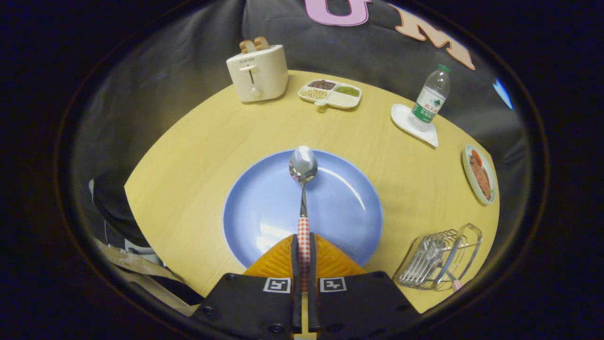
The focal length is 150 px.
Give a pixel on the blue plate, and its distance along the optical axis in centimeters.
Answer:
[264, 208], 21.0 centimeters

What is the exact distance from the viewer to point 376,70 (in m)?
0.398

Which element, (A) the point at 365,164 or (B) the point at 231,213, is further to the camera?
(A) the point at 365,164

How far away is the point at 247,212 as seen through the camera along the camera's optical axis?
204 millimetres

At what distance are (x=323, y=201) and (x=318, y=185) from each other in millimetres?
29

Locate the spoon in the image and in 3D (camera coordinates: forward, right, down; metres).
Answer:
(303, 165), at (0.204, -0.003, -0.016)

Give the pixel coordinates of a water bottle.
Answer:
(432, 97)

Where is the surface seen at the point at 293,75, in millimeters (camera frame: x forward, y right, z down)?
(471, -47, -443)

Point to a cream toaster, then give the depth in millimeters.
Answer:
[257,71], 265 millimeters

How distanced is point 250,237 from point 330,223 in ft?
0.362

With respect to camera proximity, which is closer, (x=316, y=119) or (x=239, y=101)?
(x=316, y=119)

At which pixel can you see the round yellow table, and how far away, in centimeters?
[198, 141], 30.2 centimeters

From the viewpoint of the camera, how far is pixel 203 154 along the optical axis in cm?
28.0

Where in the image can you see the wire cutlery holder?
(441, 257)

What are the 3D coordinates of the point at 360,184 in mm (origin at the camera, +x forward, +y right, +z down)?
(214, 79, 14)

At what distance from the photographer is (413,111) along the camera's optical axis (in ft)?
0.936

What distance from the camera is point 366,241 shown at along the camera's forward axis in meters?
0.170

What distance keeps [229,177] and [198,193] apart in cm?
7.4

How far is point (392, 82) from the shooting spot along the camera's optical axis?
411 mm

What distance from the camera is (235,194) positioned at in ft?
0.657

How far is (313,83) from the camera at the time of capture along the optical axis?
387 millimetres

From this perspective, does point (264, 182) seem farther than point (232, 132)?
No

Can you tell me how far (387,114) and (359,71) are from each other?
0.303m
